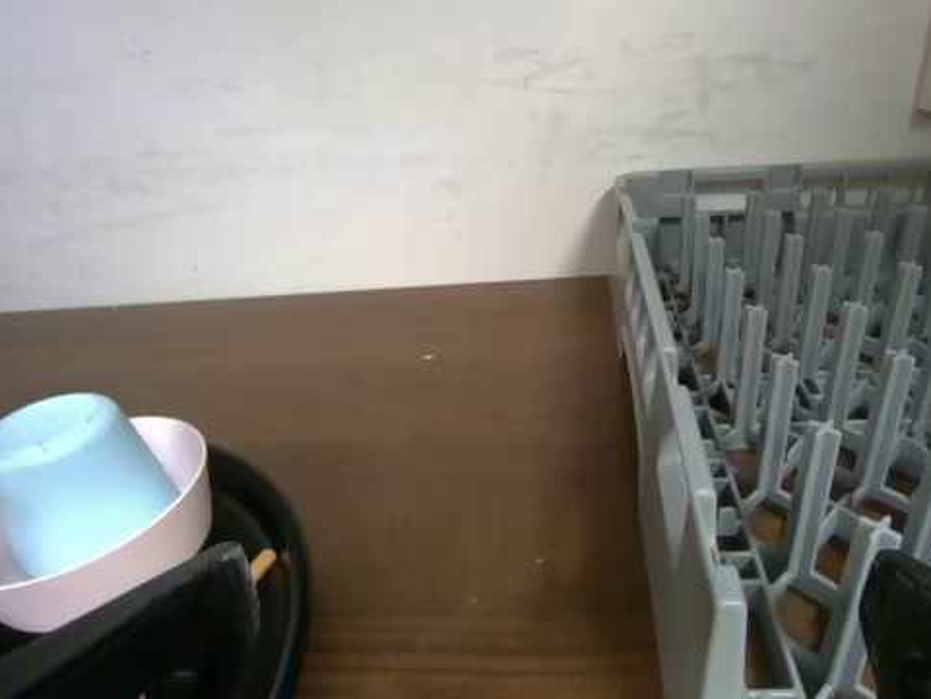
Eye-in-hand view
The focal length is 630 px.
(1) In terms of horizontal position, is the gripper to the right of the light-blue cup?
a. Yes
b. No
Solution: a
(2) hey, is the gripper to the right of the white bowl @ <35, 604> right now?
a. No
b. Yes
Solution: b
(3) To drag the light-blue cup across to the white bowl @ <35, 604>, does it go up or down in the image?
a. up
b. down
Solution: b
